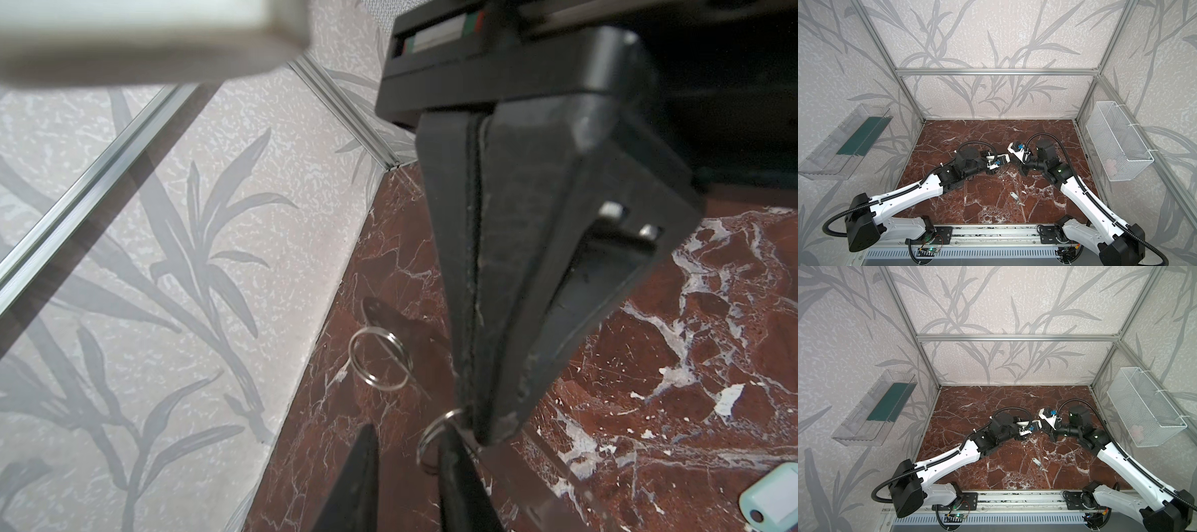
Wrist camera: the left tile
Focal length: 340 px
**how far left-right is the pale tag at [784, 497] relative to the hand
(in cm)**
23.9 right

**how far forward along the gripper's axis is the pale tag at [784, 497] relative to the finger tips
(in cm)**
6.1

